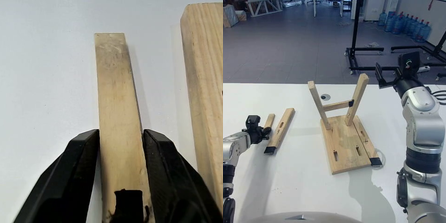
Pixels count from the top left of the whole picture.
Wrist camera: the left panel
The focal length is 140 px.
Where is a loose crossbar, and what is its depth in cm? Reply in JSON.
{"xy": [116, 88], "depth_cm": 10.3}
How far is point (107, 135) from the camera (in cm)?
8.9
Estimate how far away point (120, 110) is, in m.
0.096
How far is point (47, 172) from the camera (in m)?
0.062
